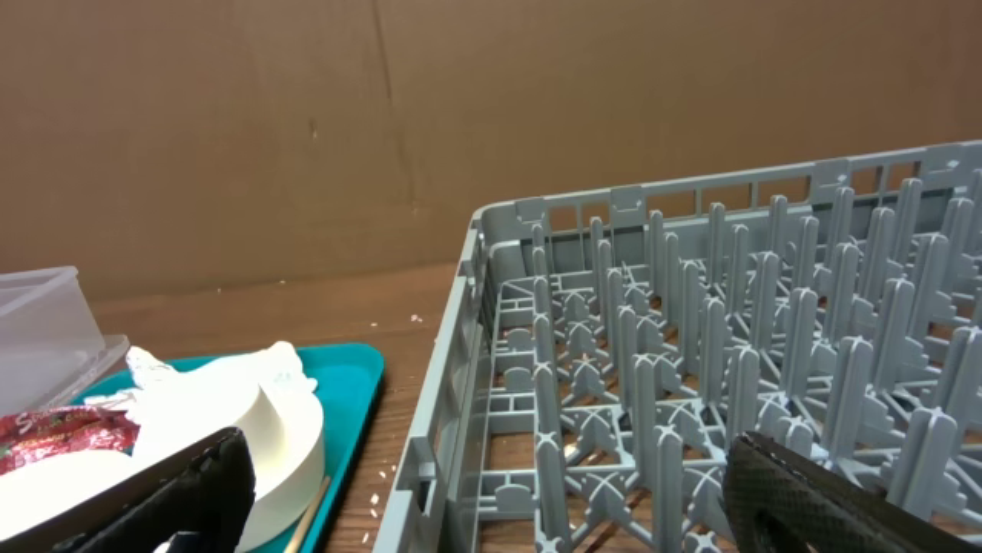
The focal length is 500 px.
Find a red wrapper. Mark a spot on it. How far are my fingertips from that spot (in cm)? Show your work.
Where the fingertips would meet: at (485, 457), depth ≈ 9.5 cm
Red wrapper: at (49, 432), depth ≈ 38.4 cm
Forward = object depth - fingertip depth = 38.4 - 9.5 = 28.9 cm
Right of the fingertips ≈ -33.9 cm
Down from the fingertips ≈ 8.8 cm
Total distance = √(forward² + right² + down²) = √(28.9² + (-33.9)² + 8.8²) = 45.4 cm
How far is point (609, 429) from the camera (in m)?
0.32
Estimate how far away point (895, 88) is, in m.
0.52
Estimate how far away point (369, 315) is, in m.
0.55
